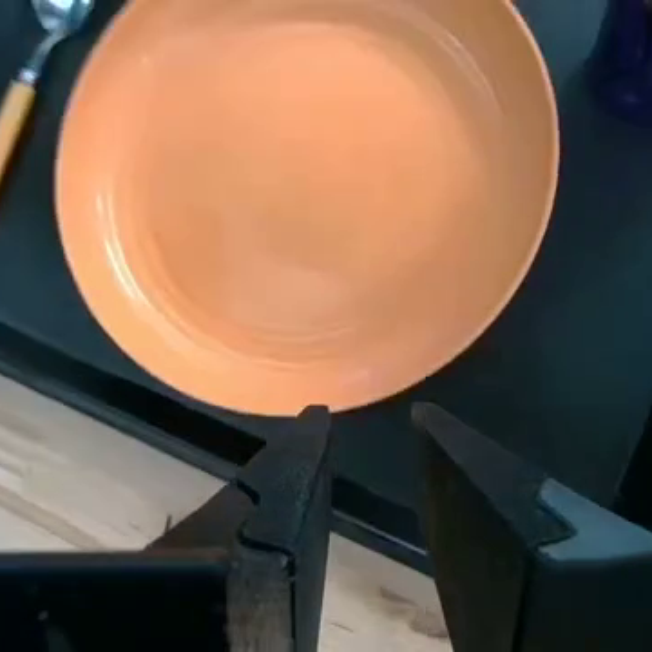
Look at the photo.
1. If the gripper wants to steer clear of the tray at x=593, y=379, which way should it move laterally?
left
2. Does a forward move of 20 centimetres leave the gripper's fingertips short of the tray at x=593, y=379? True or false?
False.
